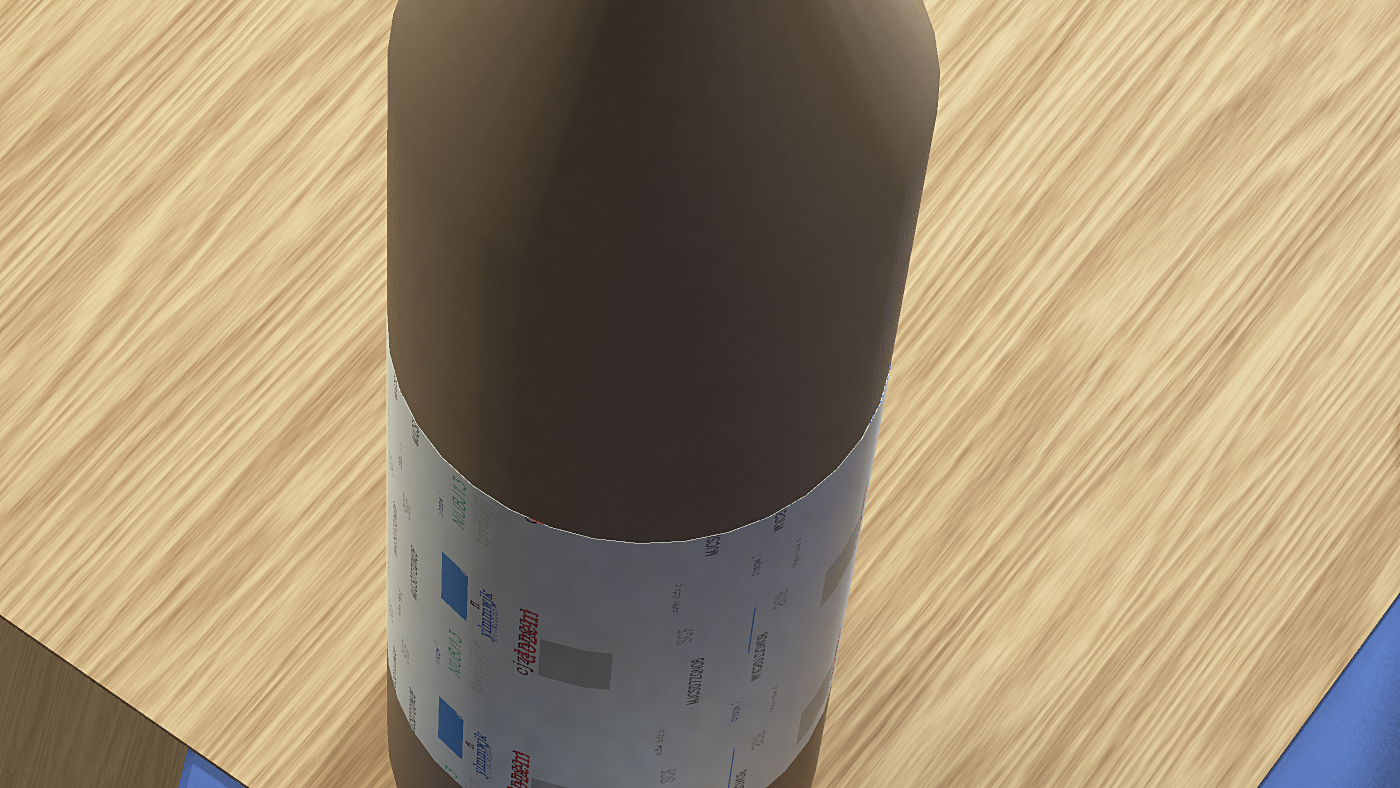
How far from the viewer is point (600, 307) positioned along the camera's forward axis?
2.257 feet

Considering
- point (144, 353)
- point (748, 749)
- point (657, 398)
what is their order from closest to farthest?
point (657, 398), point (748, 749), point (144, 353)

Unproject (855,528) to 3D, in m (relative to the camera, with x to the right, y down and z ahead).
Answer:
(0.028, 0.024, 0.801)

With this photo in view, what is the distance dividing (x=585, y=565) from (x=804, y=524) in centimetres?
3.9

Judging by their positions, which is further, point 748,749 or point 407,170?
point 748,749

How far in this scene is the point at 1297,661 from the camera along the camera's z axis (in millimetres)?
922

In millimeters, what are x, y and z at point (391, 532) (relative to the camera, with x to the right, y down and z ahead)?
(-57, 25, 815)

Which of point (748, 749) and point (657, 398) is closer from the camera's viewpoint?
point (657, 398)

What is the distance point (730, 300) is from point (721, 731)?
0.152m

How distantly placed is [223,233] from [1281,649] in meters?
0.243

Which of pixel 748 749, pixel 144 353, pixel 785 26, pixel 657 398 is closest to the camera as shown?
pixel 785 26

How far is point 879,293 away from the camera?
71.9cm

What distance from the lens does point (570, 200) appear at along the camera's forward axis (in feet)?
2.222

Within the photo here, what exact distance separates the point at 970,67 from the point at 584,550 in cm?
27.5

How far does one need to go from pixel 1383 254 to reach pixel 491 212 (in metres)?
0.344

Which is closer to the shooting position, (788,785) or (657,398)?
(657,398)

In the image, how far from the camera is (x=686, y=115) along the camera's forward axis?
2.190 ft

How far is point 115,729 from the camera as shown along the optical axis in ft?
5.986

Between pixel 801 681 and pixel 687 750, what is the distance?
0.025m

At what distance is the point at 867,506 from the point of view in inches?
36.81

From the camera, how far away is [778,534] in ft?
2.498

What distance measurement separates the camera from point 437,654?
2.678ft

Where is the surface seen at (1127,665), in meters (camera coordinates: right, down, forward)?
(0.088, 0.056, 0.919)
